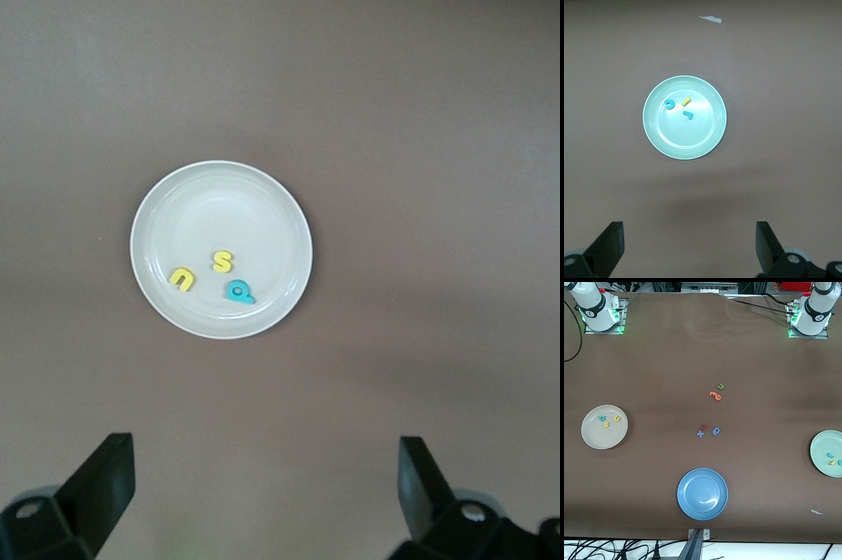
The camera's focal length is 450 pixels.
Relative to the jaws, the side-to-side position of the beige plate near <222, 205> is 7.2cm left.
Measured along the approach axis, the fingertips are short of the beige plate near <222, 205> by 35.0cm.
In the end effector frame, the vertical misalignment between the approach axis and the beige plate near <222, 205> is 10.4cm up.
